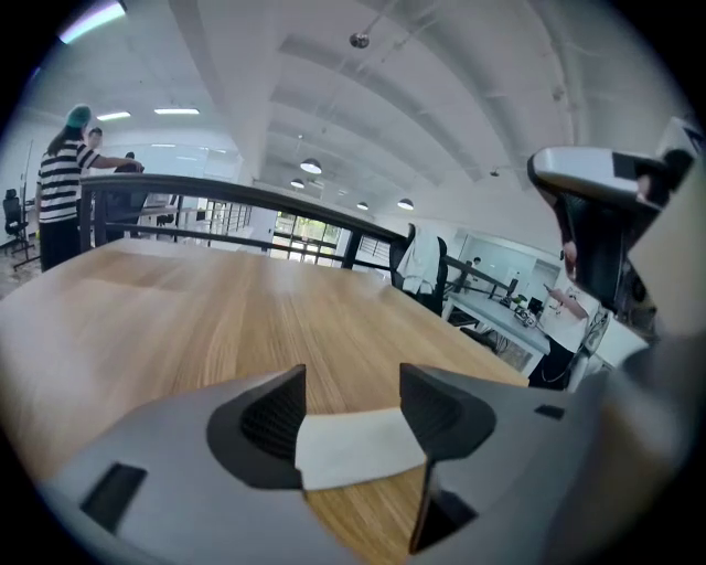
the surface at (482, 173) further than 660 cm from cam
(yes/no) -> no
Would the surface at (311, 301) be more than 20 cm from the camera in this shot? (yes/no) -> yes
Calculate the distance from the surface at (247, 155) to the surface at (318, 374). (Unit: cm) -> about 528.5 cm
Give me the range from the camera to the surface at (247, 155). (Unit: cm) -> about 324.4 cm
